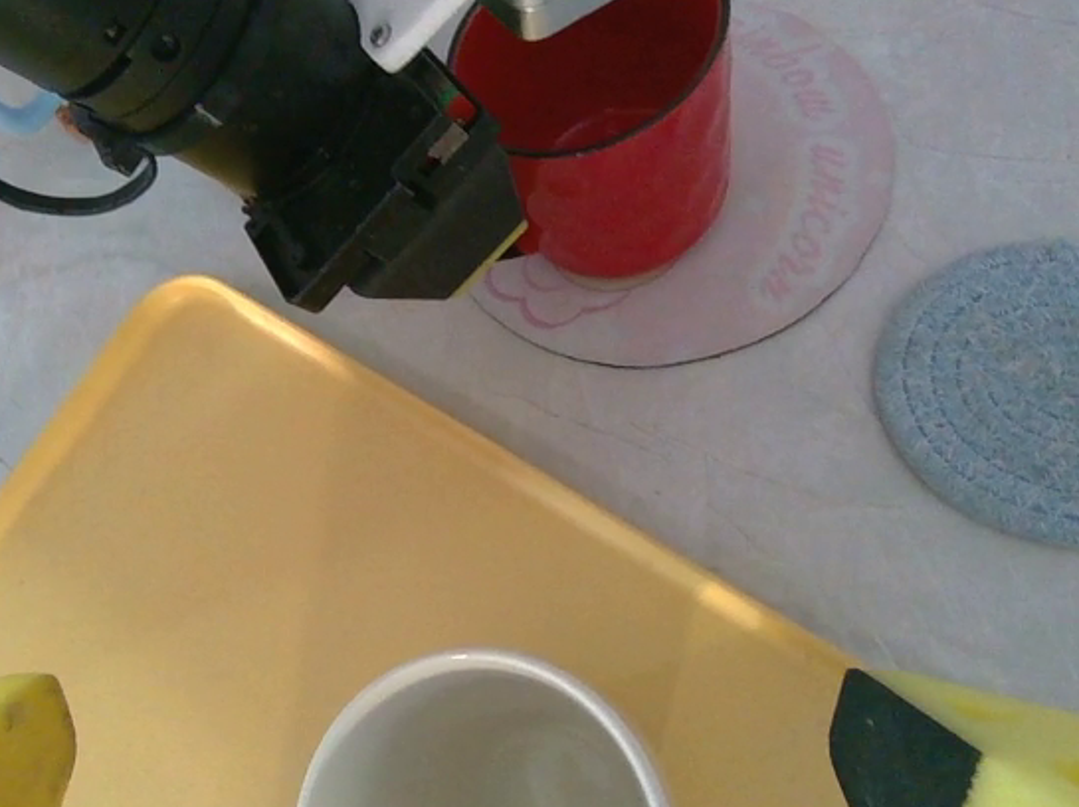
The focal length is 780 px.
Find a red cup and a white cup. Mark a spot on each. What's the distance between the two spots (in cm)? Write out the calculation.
Red cup: pixel (618, 161), depth ~ 23.0 cm
White cup: pixel (486, 794), depth ~ 24.9 cm
Offset across the image ~ 20.1 cm
Depth offset = 24.9 - 23.0 = 1.9 cm
Total distance = sqrt(offset across the image**2 + depth offset**2) = sqrt(20.1**2 + 1.9**2) = 20.2 cm
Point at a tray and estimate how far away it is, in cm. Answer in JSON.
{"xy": [252, 517], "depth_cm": 31.7}
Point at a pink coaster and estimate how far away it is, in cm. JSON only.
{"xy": [806, 220], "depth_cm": 29.1}
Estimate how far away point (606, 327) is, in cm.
30.0
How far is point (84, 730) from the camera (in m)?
0.306
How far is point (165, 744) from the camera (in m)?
0.294
